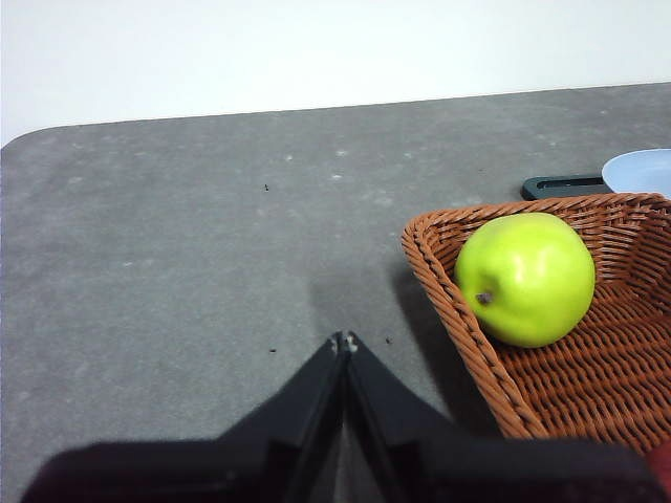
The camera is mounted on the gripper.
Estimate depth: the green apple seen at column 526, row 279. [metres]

0.24 m

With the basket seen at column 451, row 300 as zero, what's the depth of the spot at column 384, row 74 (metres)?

0.49 m

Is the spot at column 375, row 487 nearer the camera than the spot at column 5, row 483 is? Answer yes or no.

Yes

